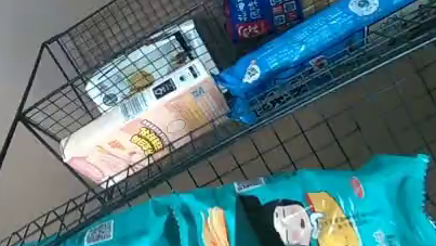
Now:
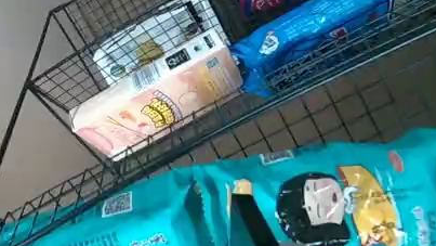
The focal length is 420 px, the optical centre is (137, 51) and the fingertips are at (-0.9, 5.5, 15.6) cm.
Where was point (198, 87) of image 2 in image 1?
[185, 115]
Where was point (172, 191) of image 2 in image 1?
[151, 219]
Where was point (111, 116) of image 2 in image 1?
[101, 146]
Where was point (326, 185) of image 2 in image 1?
[295, 212]
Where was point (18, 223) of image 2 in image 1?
out of view
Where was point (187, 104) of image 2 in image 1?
[175, 132]
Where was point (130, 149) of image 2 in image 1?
[111, 179]
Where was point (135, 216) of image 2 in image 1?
[115, 244]
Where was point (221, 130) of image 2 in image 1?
[197, 159]
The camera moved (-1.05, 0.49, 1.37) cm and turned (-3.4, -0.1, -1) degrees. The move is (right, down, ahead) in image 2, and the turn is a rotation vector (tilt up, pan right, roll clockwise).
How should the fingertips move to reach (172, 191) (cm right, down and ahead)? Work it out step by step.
In image 1: (151, 219)
Lens distortion: small
With the camera's turn undone = (151, 219) rotated by (3.4, 0.1, 1) degrees = (149, 191)
Shift in x = 149 - 172 = -23 px
Pixels from centre = 149 - 137 = 12 px
Depth = (focal length * move right - pixels from centre * move ahead) / shift = (420 * (-1.05) - 12 * 1.37) / (-23) = (-441 - 16.44) / (-23) = -457.44 / (-23) = 19.9 cm
Right of the camera = (x - centre x) * depth / focal length = (172 - 137) * 19.9 / 420 = 1.7 cm
Down from the camera = (y - centre y) * depth / focal length = (191 - 51) * 19.9 / 420 = 6.6 cm
Offset = (right, down, depth) - fingertips = (1.7, 6.6, 19.9) - (-0.9, 5.5, 15.6) = (2.6, 1.1, 4.3) cm
Between the fingers? no
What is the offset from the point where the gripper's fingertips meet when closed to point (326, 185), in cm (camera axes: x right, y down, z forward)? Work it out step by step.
In image 1: (295, 212)
Lens distortion: small
With the camera's turn undone = (295, 212) rotated by (3.4, 0.1, 1) degrees = (290, 187)
Shift in x = 290 - 326 = -36 px
Pixels from centre = 290 - 137 = 153 px
Depth = (focal length * move right - pixels from centre * move ahead) / shift = (420 * (-1.05) - 153 * 1.37) / (-36) = (-441 - 209.61) / (-36) = -650.61 / (-36) = 18.1 cm
Right of the camera = (x - centre x) * depth / focal length = (326 - 137) * 18.1 / 420 = 8.1 cm
Down from the camera = (y - centre y) * depth / focal length = (185 - 51) * 18.1 / 420 = 5.8 cm
Offset = (right, down, depth) - fingertips = (8.1, 5.8, 18.1) - (-0.9, 5.5, 15.6) = (9.0, 0.3, 2.5) cm
Between the fingers? no
